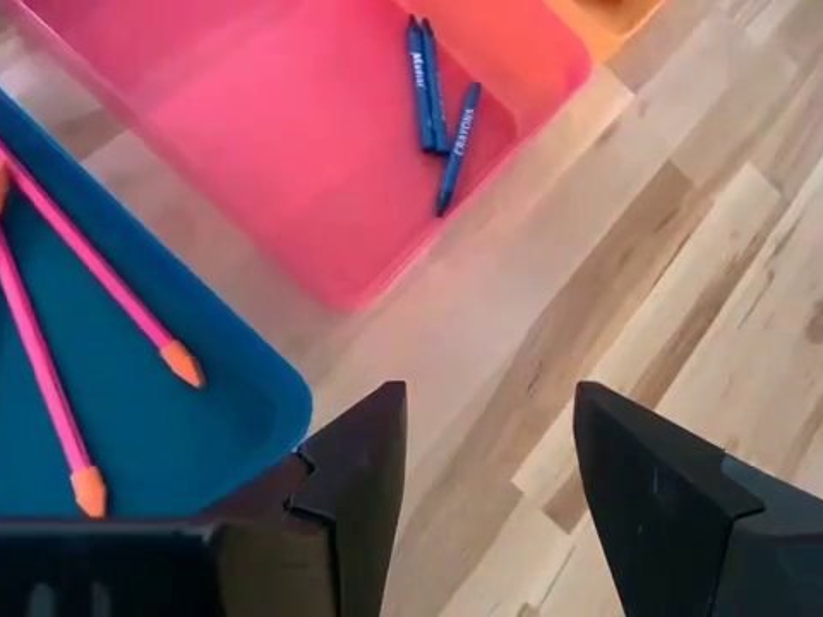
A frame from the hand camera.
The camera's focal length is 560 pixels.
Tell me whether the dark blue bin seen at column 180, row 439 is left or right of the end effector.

left

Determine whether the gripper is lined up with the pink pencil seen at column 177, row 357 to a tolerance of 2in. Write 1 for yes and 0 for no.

0

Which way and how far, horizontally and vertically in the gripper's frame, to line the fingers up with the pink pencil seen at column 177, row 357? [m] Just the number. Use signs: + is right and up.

(-0.135, -0.049)

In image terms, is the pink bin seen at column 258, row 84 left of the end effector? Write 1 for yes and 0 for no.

1

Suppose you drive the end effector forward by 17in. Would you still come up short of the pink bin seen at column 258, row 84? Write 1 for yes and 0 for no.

0

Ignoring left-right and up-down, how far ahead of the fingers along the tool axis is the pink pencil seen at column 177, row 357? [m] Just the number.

0.134

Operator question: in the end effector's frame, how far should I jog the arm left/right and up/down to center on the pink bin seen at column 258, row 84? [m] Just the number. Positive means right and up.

(-0.115, 0.070)

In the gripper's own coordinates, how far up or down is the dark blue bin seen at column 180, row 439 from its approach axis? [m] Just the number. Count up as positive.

-0.086

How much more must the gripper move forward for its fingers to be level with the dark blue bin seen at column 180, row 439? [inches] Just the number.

4.8

